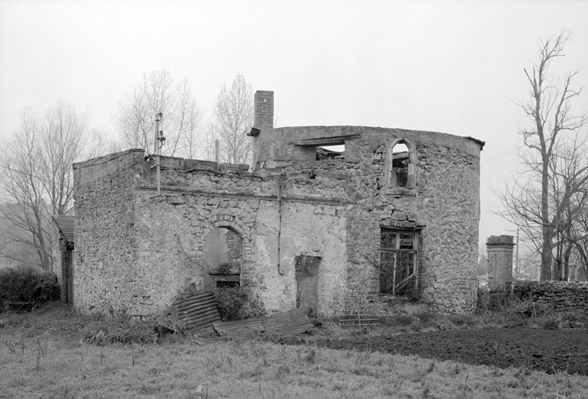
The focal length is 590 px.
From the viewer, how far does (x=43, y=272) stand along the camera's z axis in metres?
20.9

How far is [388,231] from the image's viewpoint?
58.3ft

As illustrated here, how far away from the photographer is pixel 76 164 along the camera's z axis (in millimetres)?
17891

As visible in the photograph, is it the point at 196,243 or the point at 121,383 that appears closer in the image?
the point at 121,383

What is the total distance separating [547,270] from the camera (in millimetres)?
25812

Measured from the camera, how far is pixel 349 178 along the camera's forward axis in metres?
17.1

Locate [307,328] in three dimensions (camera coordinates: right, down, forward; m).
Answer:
(0.35, 3.31, 15.03)

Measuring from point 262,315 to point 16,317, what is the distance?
745 cm

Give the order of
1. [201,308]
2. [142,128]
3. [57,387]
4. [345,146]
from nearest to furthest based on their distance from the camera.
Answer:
[57,387] → [201,308] → [345,146] → [142,128]

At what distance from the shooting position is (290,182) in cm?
1617

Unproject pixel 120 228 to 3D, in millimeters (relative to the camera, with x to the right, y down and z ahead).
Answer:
(-4422, 745, 14953)

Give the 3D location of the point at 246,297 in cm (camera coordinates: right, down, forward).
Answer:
(-122, 254, 1520)

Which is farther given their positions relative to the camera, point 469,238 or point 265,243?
point 469,238

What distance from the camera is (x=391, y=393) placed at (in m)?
9.00

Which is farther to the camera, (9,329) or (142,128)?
(142,128)

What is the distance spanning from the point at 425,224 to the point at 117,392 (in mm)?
11197

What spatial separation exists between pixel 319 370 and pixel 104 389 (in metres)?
3.56

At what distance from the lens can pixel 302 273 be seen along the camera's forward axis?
17.7 metres

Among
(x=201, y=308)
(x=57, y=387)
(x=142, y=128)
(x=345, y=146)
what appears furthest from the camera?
(x=142, y=128)

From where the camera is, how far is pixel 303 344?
43.3 ft

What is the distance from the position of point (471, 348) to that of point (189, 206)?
7446 millimetres

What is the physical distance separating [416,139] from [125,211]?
871 centimetres

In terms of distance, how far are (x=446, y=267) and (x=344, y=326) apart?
4.11 meters
